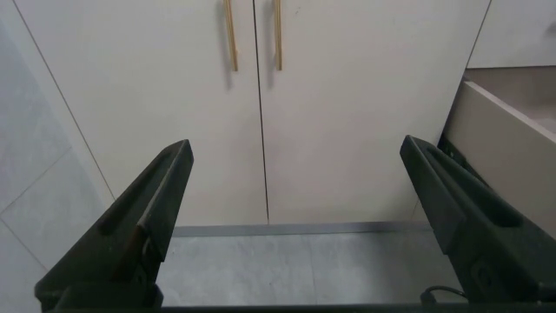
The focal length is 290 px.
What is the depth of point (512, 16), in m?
0.486
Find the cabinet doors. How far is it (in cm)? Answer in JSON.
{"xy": [348, 103], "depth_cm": 58.4}
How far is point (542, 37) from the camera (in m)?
0.508
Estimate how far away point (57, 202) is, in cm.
59.9
